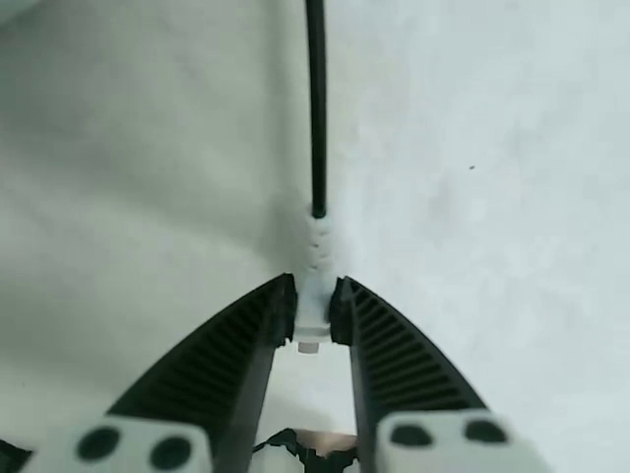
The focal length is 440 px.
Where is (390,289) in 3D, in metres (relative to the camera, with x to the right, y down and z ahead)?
(0.021, 0.017, 0.142)

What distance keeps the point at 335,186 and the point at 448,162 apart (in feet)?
0.095

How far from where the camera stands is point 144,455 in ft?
0.228

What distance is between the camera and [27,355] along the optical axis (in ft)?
0.567

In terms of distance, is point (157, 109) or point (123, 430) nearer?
point (123, 430)

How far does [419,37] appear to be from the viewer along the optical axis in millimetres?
90

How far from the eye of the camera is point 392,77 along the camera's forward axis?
9.6 centimetres

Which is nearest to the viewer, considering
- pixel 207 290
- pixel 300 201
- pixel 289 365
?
pixel 300 201

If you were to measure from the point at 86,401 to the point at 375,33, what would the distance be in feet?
0.641

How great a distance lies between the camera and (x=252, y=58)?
0.094 m

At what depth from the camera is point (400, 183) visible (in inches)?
4.50

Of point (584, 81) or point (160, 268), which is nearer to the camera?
point (584, 81)

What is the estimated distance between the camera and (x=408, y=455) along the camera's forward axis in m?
0.071

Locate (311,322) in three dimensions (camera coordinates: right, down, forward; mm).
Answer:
(-4, 25, 130)

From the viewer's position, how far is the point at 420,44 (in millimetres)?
91

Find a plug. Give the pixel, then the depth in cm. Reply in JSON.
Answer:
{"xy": [315, 258], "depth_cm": 12.8}

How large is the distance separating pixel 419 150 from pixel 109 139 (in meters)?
0.075
